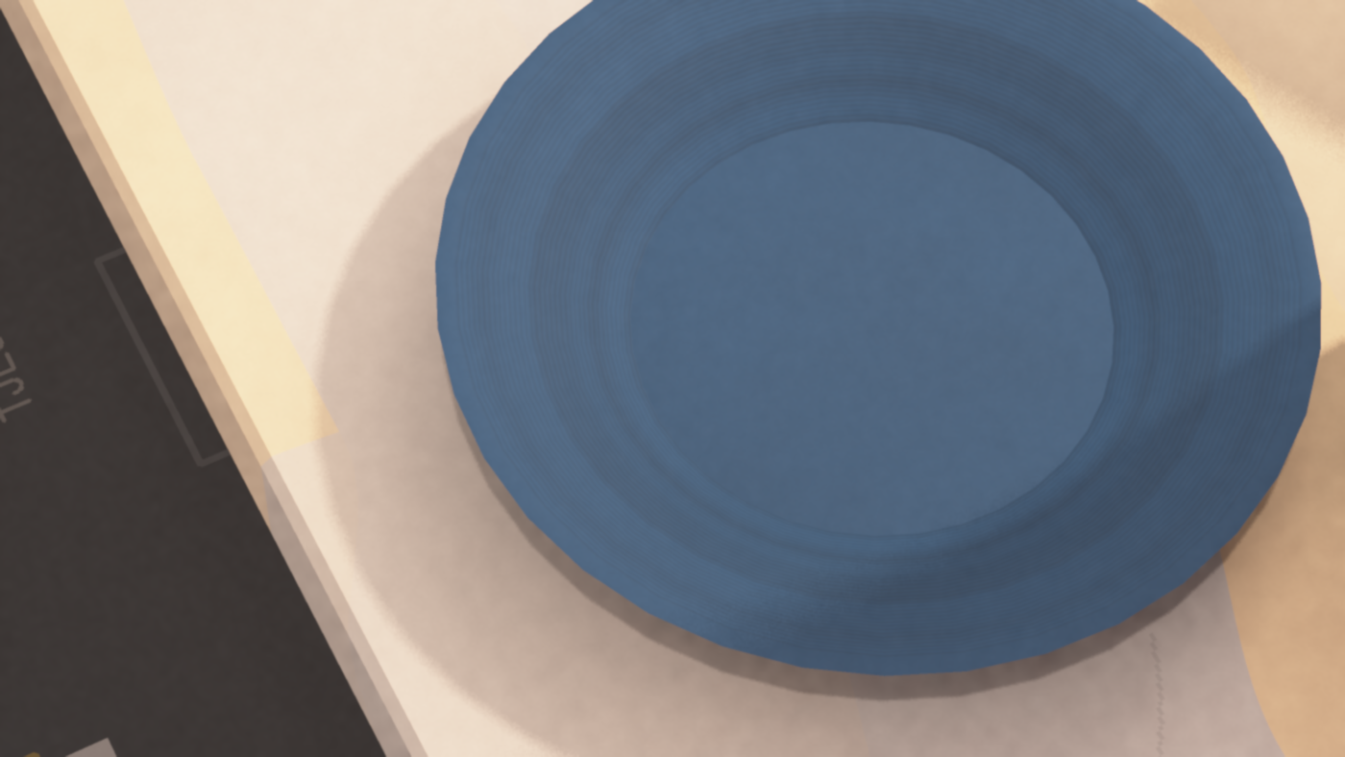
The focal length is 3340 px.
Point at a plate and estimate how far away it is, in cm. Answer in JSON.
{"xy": [879, 317], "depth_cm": 54.8}
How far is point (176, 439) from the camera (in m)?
1.35
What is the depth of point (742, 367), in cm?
54.3
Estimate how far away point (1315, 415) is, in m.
0.55
